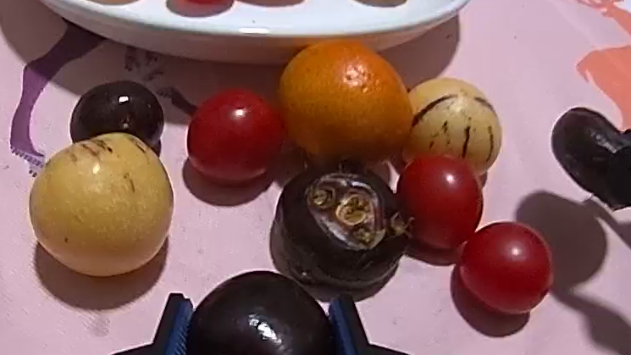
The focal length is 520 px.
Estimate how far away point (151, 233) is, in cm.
13.6
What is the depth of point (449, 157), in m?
0.163
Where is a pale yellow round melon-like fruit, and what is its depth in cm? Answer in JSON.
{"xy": [103, 195], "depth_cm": 12.8}
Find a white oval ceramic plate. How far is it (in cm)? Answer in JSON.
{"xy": [192, 27], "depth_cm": 17.0}
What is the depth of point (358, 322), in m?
0.106
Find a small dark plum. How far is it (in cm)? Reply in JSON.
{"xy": [113, 108], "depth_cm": 16.3}
